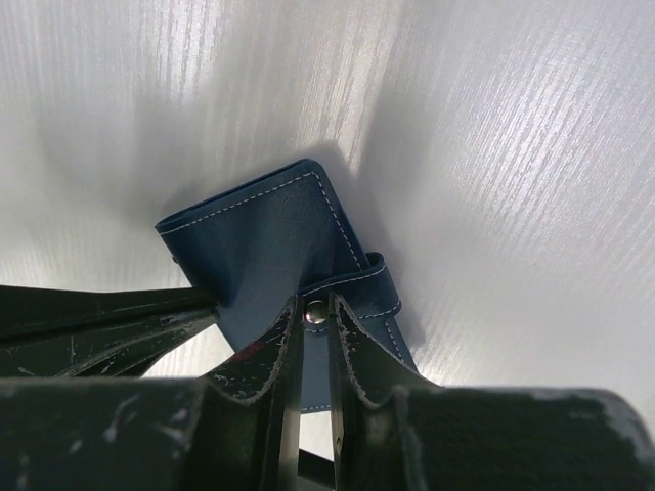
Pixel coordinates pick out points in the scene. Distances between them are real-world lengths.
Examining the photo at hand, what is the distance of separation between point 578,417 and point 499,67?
0.111 m

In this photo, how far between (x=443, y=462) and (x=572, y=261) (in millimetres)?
131

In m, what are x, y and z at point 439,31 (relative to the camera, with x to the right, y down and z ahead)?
(0.032, -0.063, 0.115)

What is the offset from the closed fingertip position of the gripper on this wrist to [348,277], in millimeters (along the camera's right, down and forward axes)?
(11, -10, -3)

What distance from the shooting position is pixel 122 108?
0.151 meters

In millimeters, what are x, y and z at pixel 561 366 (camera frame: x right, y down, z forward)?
(93, 47, 158)

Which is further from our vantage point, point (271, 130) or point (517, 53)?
point (271, 130)

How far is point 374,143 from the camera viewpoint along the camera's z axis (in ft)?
0.441

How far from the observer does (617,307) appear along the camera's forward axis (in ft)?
0.461

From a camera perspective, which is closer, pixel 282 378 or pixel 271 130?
pixel 282 378

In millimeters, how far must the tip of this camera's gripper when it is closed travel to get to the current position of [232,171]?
59

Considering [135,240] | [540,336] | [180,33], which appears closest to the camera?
[180,33]

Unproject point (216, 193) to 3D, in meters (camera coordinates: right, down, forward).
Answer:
(-0.044, -0.022, 0.159)

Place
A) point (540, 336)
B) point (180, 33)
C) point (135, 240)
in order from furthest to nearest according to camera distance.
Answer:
1. point (135, 240)
2. point (540, 336)
3. point (180, 33)

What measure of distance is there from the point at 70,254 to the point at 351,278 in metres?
0.144

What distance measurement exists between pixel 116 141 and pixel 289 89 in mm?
77

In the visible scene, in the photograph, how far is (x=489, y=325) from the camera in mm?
157

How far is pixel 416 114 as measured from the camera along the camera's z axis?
4.99 inches

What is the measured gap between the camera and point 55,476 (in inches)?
1.13

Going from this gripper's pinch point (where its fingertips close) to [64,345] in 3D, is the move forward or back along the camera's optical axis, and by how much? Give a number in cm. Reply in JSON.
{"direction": "back", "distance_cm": 3.3}

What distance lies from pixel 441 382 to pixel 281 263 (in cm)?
9.0

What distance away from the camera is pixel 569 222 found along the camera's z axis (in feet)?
0.429

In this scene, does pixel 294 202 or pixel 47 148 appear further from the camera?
pixel 47 148

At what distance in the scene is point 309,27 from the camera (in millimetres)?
122

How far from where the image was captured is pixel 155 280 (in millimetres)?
190

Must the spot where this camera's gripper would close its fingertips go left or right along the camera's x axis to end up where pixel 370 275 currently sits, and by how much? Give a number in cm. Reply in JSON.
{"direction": "right", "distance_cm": 1.9}

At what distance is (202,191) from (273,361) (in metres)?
0.097
